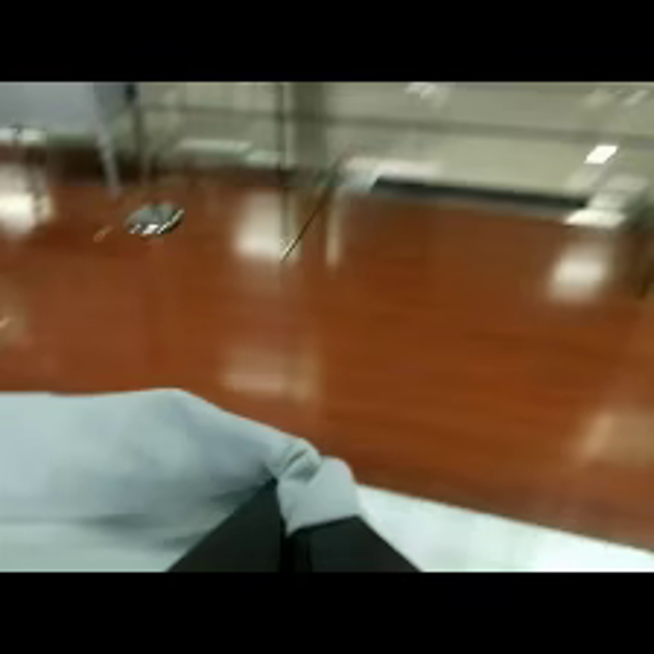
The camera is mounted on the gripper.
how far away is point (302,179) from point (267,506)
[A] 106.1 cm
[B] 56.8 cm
[A] 106.1 cm
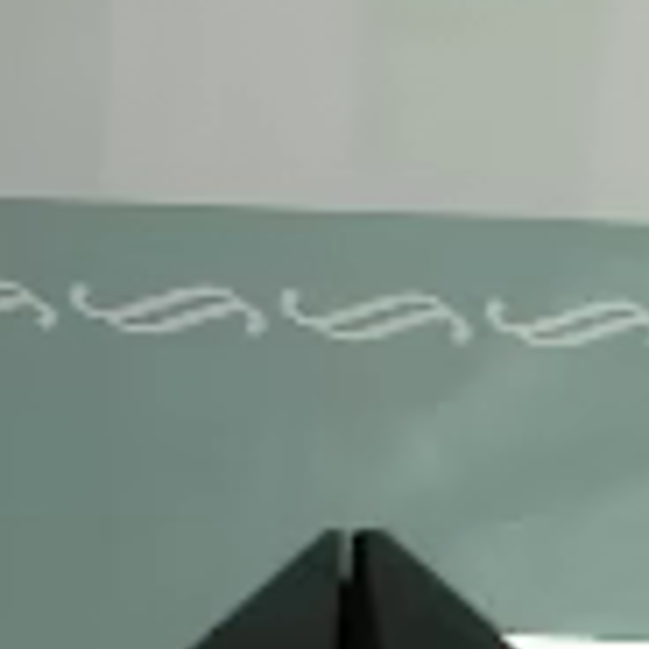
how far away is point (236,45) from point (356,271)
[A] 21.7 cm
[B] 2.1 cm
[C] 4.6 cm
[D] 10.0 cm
[C] 4.6 cm
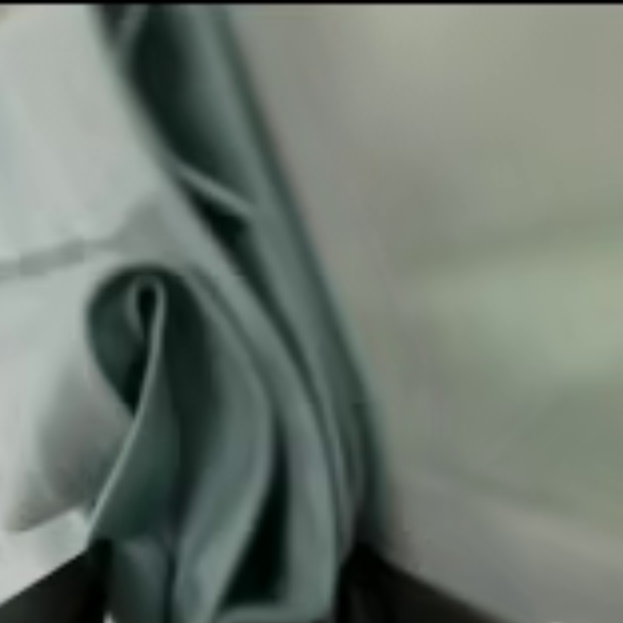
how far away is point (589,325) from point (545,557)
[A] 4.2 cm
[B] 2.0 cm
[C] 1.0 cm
[A] 4.2 cm
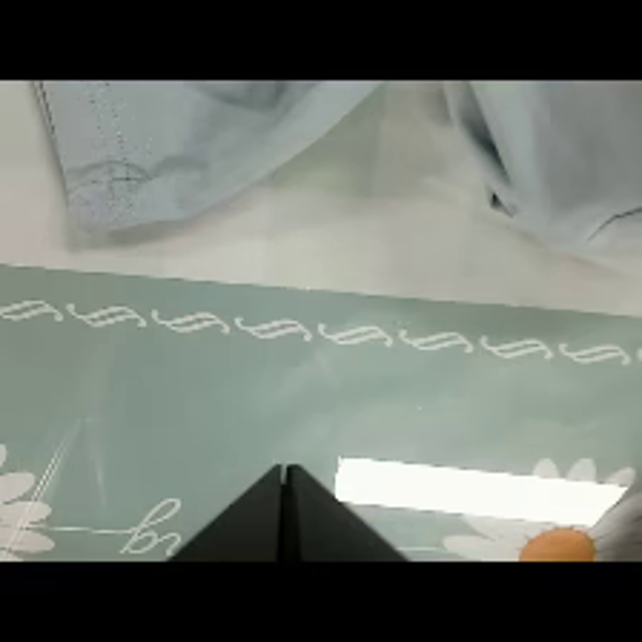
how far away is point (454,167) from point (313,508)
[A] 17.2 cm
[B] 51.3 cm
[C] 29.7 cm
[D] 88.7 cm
[A] 17.2 cm
